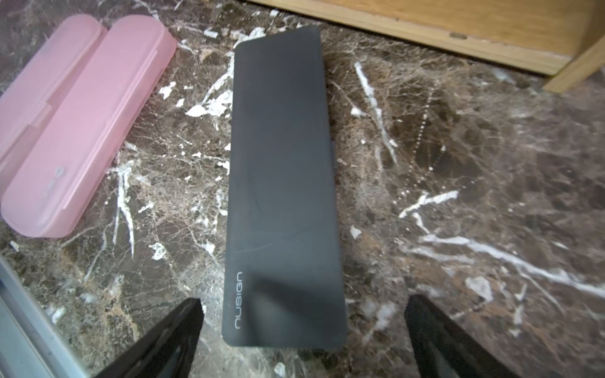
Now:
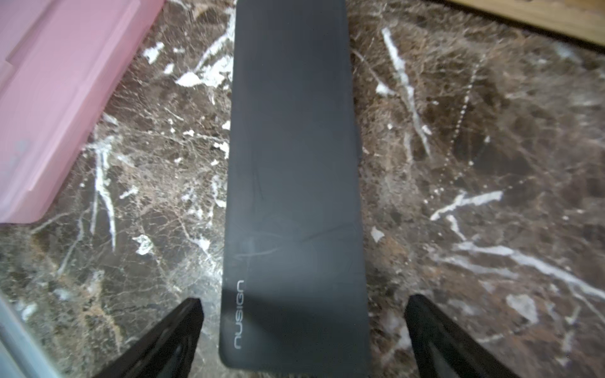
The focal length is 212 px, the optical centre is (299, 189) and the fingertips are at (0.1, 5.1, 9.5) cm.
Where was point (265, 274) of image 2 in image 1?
[259, 266]
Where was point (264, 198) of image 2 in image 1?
[258, 206]
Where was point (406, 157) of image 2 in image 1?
[377, 166]
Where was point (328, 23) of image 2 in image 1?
[307, 63]
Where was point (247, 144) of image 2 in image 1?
[244, 162]
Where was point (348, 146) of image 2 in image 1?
[324, 159]
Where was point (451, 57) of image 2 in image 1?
[411, 83]
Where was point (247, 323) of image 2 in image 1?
[244, 308]
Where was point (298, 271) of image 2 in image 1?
[286, 262]
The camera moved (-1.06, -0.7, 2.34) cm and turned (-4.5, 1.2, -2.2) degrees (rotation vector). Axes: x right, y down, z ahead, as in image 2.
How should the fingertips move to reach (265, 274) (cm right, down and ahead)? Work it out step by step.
Same point in image 1: (259, 266)
Lens distortion: small
Corrected for the turn = (259, 266) rotated by (4.5, -1.2, 2.2) degrees = (253, 246)
Parallax in y = 246 - 274 = -28 px
Pixels from centre = 246 - 189 = 57 px
Depth = (focal length * move down - pixels from centre * move ahead) / parallax = (212 * (-0.7) - 57 * 2.34) / (-28) = (-148.4 - 133.38) / (-28) = -281.78 / (-28) = 10.1 cm
Right of the camera ~ -1.6 cm
Down from the camera ~ 3.8 cm
Offset = (right, down, depth) - fingertips = (-1.6, 3.8, 10.1) - (0.1, 5.1, 9.5) = (-1.7, -1.3, 0.6) cm
Would the fingertips close on that exact spot? maybe
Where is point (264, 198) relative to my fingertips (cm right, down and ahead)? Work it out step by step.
Same point in image 1: (258, 206)
Lens distortion: small, but non-square pixels can throw off triangulation
Estimated depth ~ 10.7 cm
Right of the camera = (x - centre x) * depth / focal length = (264 - 299) * 10.7 / 212 = -1.8 cm
Down from the camera = (y - centre y) * depth / focal length = (198 - 189) * 10.7 / 212 = 0.5 cm
Offset = (right, down, depth) - fingertips = (-1.8, 0.5, 10.7) - (0.1, 5.1, 9.5) = (-1.9, -4.6, 1.2) cm
Would the fingertips close on that exact spot? no
